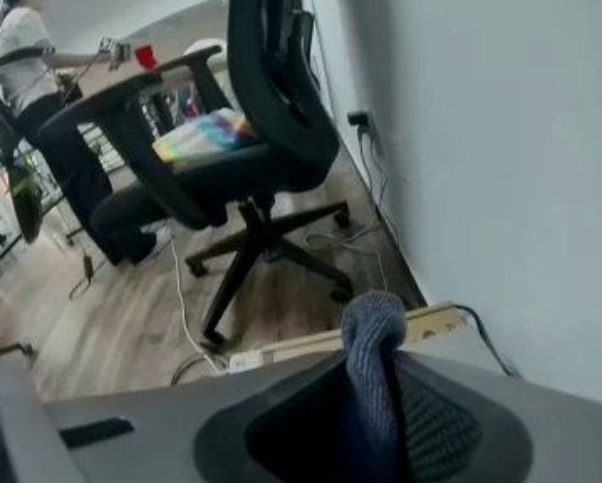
Is the camera closer to the dark blue ribbed cloth @ (373, 337) than to pixel (480, 98)? True or false?
Answer:
True.
How far is the dark blue ribbed cloth @ (373, 337) away from pixel (237, 222)?
Answer:
About 1.276 meters apart.
From this vantage point, how far off is pixel (591, 269)?
Answer:
Maybe 0.097 meters.
Work out how far pixel (597, 136) is from the camera's viewpoint.
Answer:
It's 0.072 meters away.
So how far is pixel (480, 98) from pixel (591, 269)?
Answer:
approx 0.174 meters
Are the camera and pixel (374, 359) separated by more than 0.06 meters? True or false?
Answer:
True.
Which one's further back, pixel (237, 222) or pixel (426, 316)?
Answer:
Pixel (237, 222) is more distant.
